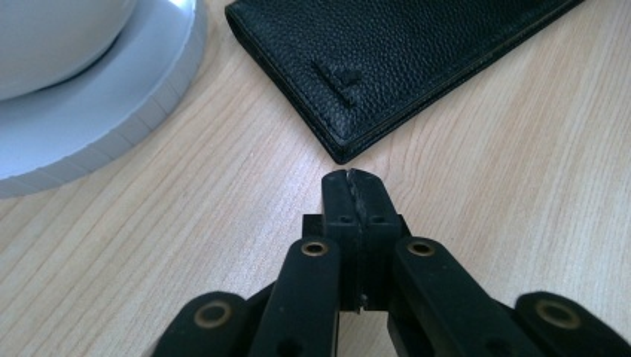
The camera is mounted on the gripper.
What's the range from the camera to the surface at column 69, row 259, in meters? The camera is 0.125 m from the surface at column 69, row 259.
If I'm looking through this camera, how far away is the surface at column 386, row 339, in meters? It's 0.115 m away.
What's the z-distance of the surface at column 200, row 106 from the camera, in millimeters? 150 mm or so.
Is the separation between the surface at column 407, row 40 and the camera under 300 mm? Yep
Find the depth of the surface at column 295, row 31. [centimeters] It's roughly 14.4 cm from the lens.
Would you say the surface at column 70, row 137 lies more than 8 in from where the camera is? Nope
